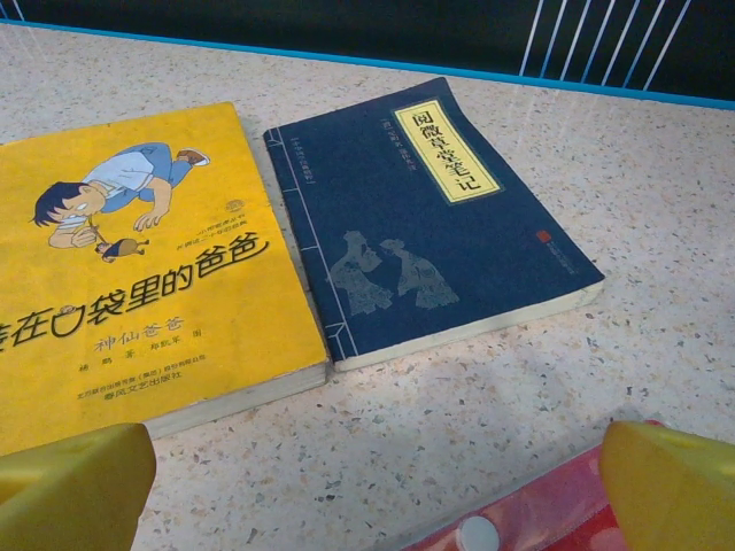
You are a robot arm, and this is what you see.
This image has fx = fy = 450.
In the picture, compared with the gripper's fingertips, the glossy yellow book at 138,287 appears higher.
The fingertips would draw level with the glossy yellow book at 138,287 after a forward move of 10.6 centimeters.
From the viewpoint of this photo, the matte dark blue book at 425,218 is 24.3 centimeters away.
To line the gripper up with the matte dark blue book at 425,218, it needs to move 2.8 centimeters to the right.
